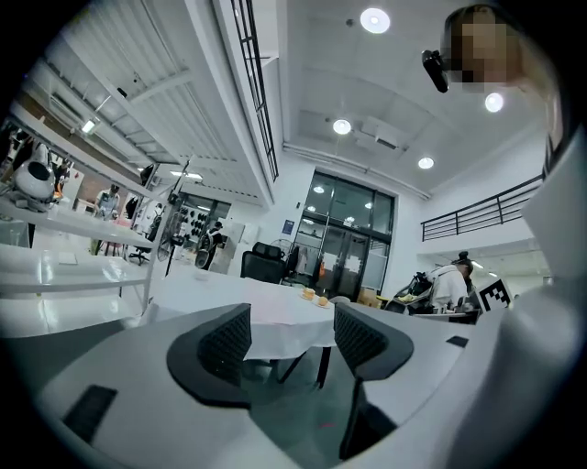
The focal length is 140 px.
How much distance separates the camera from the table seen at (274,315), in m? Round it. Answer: 0.6 metres
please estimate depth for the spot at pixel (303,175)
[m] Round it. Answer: 4.8 metres
